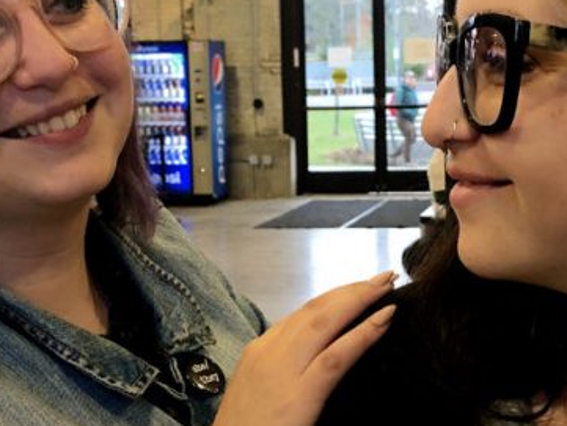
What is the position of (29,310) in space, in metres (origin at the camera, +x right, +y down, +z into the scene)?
(-0.27, 0.11, 1.37)

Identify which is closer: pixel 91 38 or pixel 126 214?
pixel 91 38

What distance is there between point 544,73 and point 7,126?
602 millimetres

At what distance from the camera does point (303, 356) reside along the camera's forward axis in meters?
1.20

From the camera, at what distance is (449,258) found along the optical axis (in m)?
1.29

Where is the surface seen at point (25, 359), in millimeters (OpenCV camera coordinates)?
(-274, 156, 1350)

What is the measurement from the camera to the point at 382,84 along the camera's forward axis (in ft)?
46.7

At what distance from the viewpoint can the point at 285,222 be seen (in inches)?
471

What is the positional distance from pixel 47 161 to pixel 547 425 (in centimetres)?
60

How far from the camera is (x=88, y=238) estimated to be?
5.53 ft

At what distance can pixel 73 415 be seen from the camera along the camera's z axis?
1.35m

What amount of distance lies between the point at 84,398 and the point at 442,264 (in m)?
0.42

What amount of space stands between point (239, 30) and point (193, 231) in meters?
3.49

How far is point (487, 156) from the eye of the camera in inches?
41.1

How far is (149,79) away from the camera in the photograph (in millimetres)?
14014

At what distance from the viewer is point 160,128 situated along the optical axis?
45.5ft

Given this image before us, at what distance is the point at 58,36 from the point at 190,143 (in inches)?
495

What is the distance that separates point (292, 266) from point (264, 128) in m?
5.37

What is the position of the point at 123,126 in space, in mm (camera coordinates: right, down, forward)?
(-186, -100, 1484)
